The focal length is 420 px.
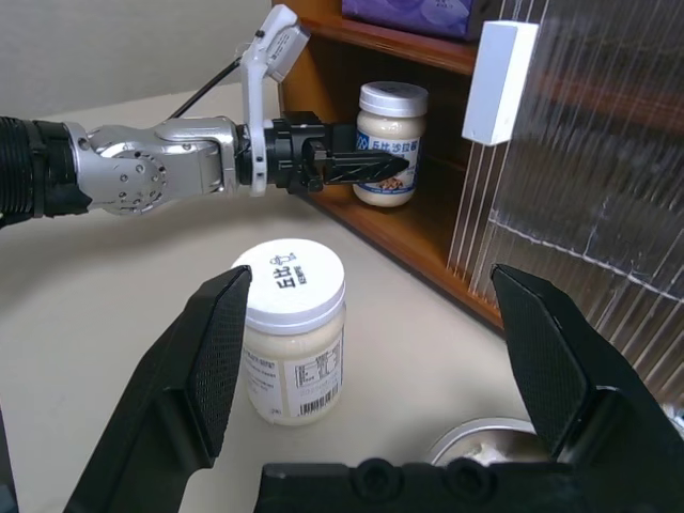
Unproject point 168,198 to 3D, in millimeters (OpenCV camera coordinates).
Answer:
(-119, -39, 297)

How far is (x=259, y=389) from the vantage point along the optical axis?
0.223 meters

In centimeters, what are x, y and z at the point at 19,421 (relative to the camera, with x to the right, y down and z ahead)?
(-18.3, 9.8, 24.0)

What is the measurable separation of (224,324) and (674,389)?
0.238 metres

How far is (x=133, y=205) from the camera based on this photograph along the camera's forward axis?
28.7 cm

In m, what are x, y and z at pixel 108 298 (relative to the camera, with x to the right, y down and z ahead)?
(-0.175, 0.035, 0.320)

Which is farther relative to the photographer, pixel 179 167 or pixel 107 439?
pixel 179 167

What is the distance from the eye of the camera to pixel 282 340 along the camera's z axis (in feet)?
0.644

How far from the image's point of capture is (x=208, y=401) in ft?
0.252

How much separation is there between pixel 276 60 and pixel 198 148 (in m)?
0.080

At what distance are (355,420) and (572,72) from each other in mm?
214

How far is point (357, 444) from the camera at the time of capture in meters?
0.233

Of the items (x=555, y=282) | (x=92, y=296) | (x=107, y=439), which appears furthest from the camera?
(x=92, y=296)

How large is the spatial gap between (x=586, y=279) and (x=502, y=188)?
0.224ft

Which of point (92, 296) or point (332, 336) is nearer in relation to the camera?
point (332, 336)

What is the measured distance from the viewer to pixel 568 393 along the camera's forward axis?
72 millimetres

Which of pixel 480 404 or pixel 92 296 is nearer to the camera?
pixel 480 404

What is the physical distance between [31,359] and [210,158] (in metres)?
0.178

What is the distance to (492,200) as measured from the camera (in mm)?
258

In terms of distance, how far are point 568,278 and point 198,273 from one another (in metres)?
0.268

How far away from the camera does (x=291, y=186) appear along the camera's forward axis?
328mm

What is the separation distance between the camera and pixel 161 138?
0.937ft

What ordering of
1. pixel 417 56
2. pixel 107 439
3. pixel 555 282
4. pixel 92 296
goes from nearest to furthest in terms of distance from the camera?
1. pixel 107 439
2. pixel 555 282
3. pixel 417 56
4. pixel 92 296
